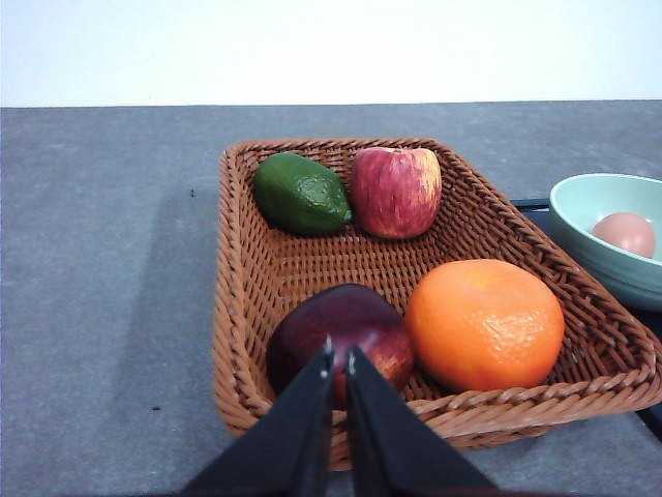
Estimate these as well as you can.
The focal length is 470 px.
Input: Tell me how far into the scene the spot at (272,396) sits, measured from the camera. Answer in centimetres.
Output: The spot at (272,396) sits about 20.4 cm away.
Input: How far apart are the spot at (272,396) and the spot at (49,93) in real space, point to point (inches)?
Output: Roughly 24.7 in in a straight line.
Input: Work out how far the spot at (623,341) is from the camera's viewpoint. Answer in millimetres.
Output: Its depth is about 219 mm.
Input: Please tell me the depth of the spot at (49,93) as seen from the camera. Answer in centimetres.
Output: Approximately 63.4 cm.
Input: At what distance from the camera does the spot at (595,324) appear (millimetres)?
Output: Somewhere near 236 mm.
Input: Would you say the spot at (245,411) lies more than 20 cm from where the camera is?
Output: No.
